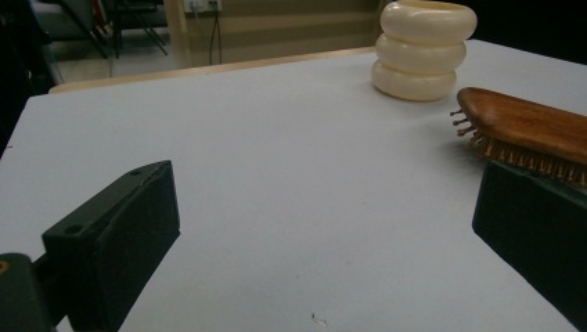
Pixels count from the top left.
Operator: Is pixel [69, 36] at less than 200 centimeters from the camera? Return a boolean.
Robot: false
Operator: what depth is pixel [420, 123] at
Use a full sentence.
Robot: The estimated depth of pixel [420, 123] from the camera is 31 centimeters.
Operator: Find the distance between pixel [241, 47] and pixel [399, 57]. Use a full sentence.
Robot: The distance separating pixel [241, 47] and pixel [399, 57] is roughly 137 centimeters.
